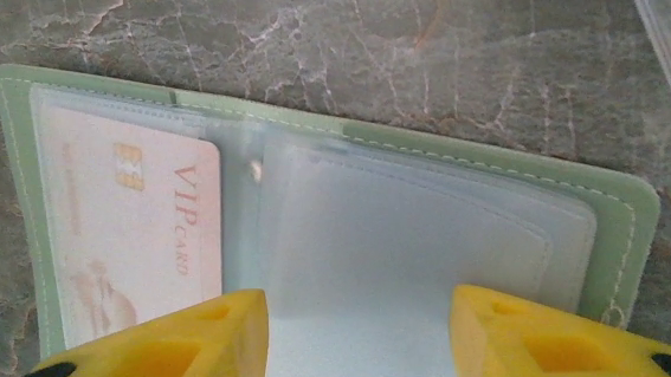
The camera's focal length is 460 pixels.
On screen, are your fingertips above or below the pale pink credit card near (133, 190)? below
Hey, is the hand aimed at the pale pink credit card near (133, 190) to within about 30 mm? no
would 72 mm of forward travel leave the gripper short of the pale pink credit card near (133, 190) no
